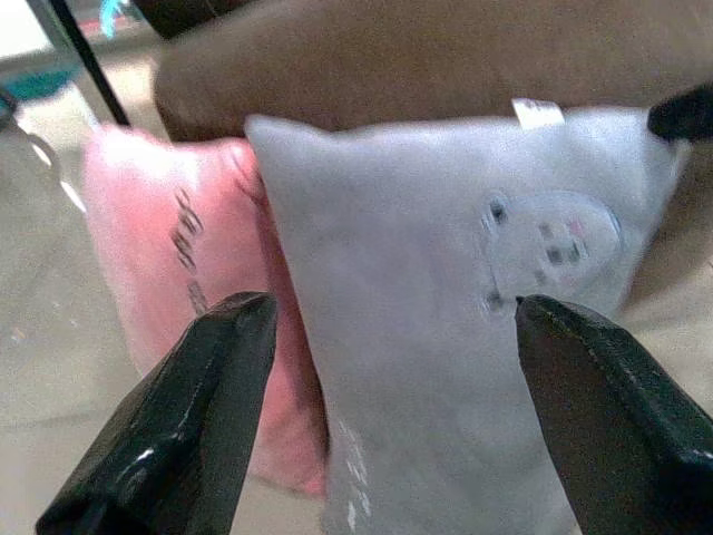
what depth is the grey pillow located at <446, 336> at
A. 14.8 centimetres B. 28.0 centimetres C. 53.0 centimetres
B. 28.0 centimetres
quick check: point <584, 30> or point <183, 368> closer to cam?
A. point <183, 368> B. point <584, 30>
A. point <183, 368>
I'd like the distance from the camera to point <267, 176>.
A. 44.3 centimetres B. 29.1 centimetres
B. 29.1 centimetres
Assess if point <609, 436> is at a larger distance from the camera than point <359, 235>.
A. No B. Yes
A. No
